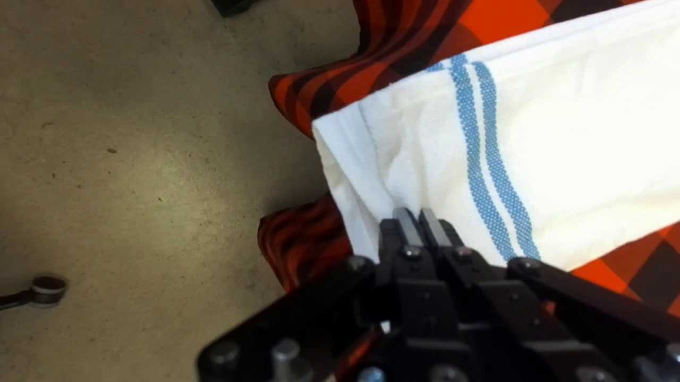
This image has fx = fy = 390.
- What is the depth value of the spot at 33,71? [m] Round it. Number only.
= 0.79
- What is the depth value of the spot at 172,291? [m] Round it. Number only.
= 0.91
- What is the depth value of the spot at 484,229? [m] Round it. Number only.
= 0.21
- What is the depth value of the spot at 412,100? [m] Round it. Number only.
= 0.19
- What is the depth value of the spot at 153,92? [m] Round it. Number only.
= 0.85
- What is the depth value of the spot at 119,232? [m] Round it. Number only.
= 0.87
